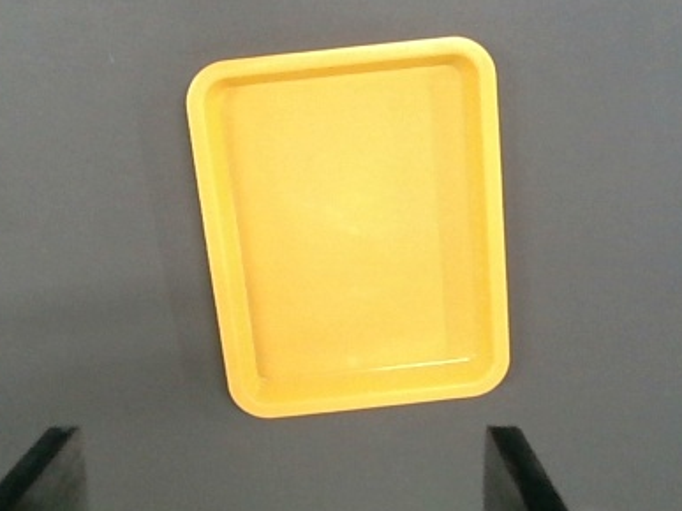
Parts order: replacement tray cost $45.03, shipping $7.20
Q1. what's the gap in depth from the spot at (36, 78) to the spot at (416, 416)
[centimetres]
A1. It's 11.2 centimeters farther away.

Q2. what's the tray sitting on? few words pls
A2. A plain grey surface

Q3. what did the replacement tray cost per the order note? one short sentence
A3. The replacement tray cost $45.03.

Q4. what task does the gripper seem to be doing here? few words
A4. Not certain, maybe a pick or place

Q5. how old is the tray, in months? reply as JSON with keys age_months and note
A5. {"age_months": null, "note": "can't tell age from the photo"}

